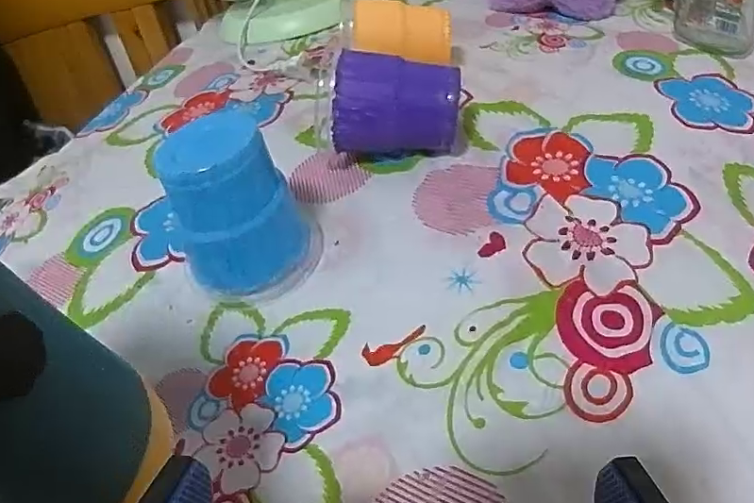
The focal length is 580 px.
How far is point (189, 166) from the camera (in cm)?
24.0
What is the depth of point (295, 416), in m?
0.24
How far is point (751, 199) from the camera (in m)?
0.29
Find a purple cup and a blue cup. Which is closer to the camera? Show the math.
Purple cup: at (388, 106), depth ≈ 31.0 cm
Blue cup: at (242, 229), depth ≈ 26.0 cm
Comparison: 26.0 < 31.0
Closer: blue cup
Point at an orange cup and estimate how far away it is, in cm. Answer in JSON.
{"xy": [393, 28], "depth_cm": 37.4}
